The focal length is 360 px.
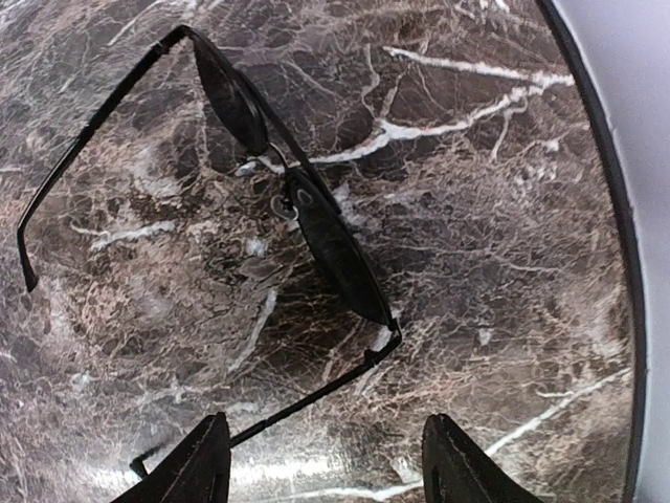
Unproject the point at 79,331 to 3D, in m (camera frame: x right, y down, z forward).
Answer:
(-0.123, 0.040, 0.148)

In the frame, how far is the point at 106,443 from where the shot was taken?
5.69 inches

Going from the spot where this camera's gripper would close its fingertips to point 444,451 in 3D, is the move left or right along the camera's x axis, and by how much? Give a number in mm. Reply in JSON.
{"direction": "right", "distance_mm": 30}

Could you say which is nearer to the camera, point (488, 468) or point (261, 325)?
point (488, 468)

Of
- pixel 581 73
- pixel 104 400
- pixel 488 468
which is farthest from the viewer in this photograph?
pixel 581 73

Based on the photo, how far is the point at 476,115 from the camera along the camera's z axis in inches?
6.24

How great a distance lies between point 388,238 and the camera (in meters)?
0.154

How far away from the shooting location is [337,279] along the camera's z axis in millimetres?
152

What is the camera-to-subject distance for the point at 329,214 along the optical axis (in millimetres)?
154

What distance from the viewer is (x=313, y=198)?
0.505ft

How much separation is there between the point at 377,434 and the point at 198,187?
0.138 meters

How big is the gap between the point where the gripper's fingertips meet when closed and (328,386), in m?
0.056

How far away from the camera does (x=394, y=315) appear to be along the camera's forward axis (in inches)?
5.97

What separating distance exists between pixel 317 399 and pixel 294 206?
8.5 centimetres

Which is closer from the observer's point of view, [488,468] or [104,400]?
[488,468]

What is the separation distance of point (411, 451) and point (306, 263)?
0.332 feet

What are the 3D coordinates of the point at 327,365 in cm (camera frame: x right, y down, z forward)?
(0.1, 4.9, 15.0)

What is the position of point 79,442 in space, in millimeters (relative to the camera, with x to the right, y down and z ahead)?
(-133, 103, 144)

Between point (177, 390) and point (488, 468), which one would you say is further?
point (177, 390)

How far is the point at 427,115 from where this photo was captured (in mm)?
158

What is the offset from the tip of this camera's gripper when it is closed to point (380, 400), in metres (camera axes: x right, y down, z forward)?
(0.024, 0.014, 0.056)

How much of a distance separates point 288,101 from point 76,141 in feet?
0.379

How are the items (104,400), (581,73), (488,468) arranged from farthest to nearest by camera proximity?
(581,73) > (104,400) > (488,468)

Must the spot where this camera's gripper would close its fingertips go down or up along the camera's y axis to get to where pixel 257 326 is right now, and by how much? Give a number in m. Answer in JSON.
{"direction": "up", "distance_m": 0.020}

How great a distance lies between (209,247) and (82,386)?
0.335ft

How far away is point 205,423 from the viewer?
8.5cm

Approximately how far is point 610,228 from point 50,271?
0.304m
